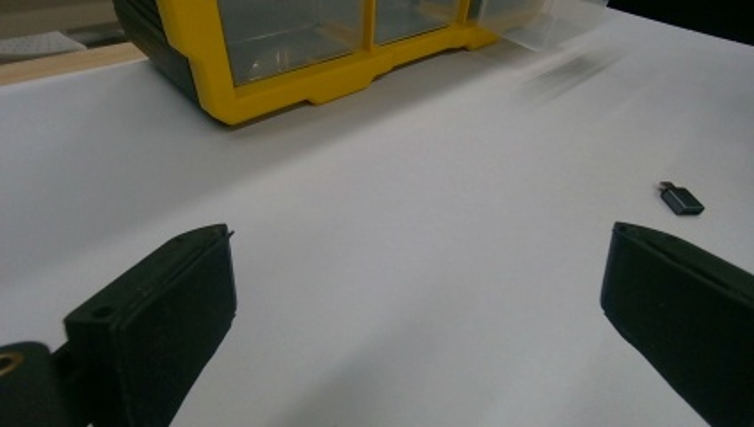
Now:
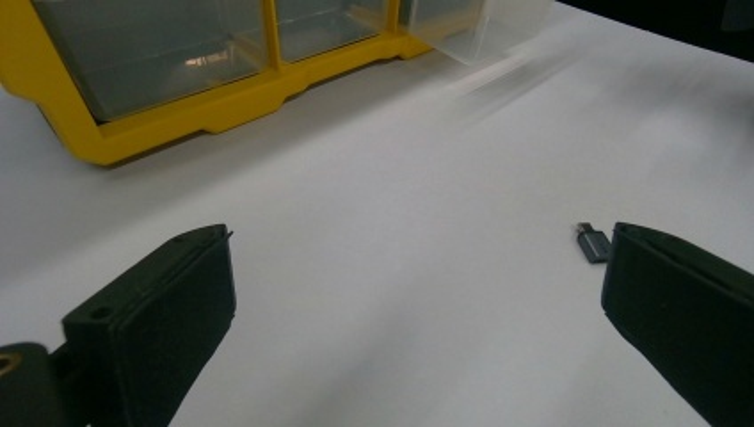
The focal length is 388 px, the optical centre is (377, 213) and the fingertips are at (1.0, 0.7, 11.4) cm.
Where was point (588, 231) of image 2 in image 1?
[671, 188]
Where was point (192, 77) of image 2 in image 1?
[295, 55]
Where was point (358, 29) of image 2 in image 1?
[431, 21]
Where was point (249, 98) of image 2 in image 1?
[346, 74]
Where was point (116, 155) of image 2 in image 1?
[242, 116]
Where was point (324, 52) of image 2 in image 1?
[406, 38]
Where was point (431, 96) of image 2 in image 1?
[499, 81]
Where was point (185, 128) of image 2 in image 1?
[296, 97]
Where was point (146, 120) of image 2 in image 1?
[266, 86]
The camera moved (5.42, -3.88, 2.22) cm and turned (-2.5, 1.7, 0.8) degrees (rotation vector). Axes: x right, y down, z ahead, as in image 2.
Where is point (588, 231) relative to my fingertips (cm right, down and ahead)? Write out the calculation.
In image 1: (671, 188)
Lens distortion: small
With the camera's turn undone = (671, 188) rotated by (2.5, -1.7, -0.8) degrees = (654, 168)
Disparity in x = 654 - 588 = 66 px
Pixels from centre = 654 - 377 = 277 px
Depth = (focal length * move right - pixels from centre * move ahead) / disparity = (388 * 5.42 - 277 * 2.22) / 66 = (2102.96 - 614.94) / 66 = 1488.02 / 66 = 22.5 cm
Right of the camera = (x - centre x) * depth / focal length = (588 - 377) * 22.5 / 388 = 12.2 cm
Down from the camera = (y - centre y) * depth / focal length = (231 - 213) * 22.5 / 388 = 1.0 cm
Offset = (right, down, depth) - fingertips = (12.2, 1.0, 22.5) - (1.0, 0.7, 11.4) = (11.2, 0.3, 11.1) cm
Between the fingers? no
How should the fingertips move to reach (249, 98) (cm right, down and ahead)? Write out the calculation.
In image 1: (346, 74)
Lens distortion: small
With the camera's turn undone = (346, 74) rotated by (2.5, -1.7, -0.8) degrees = (332, 55)
Disparity in x = 332 - 249 = 83 px
Pixels from centre = 332 - 377 = -45 px
Depth = (focal length * move right - pixels from centre * move ahead) / disparity = (388 * 5.42 - (-45) * 2.22) / 83 = (2102.96 - (-99.9)) / 83 = 2202.86 / 83 = 26.5 cm
Right of the camera = (x - centre x) * depth / focal length = (249 - 377) * 26.5 / 388 = -8.7 cm
Down from the camera = (y - centre y) * depth / focal length = (98 - 213) * 26.5 / 388 = -7.9 cm
Offset = (right, down, depth) - fingertips = (-8.7, -7.9, 26.5) - (1.0, 0.7, 11.4) = (-9.7, -8.6, 15.1) cm
Between the fingers? no
